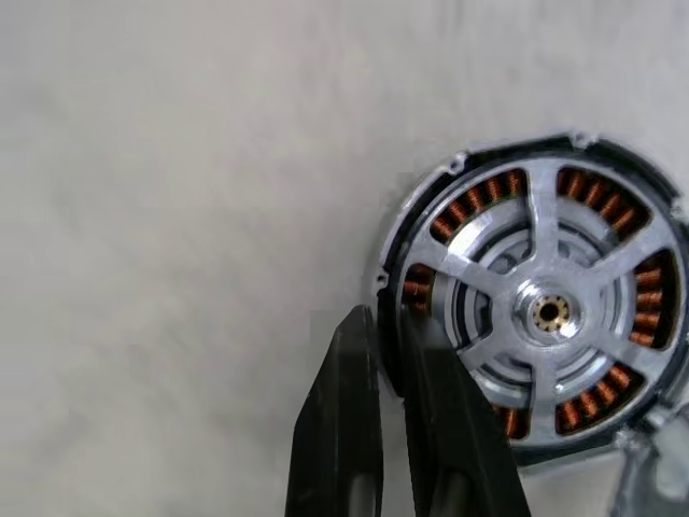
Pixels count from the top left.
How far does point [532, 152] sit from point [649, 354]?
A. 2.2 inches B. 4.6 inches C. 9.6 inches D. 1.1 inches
A
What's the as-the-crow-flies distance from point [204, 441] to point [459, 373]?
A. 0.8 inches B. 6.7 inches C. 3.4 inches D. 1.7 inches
C
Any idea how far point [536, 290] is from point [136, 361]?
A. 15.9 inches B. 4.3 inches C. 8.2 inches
B
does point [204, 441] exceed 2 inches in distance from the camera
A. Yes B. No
A
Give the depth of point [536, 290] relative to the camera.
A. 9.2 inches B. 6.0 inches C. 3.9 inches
C
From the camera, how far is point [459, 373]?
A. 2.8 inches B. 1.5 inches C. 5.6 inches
A
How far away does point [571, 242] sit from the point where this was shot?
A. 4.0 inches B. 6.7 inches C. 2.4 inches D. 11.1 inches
A
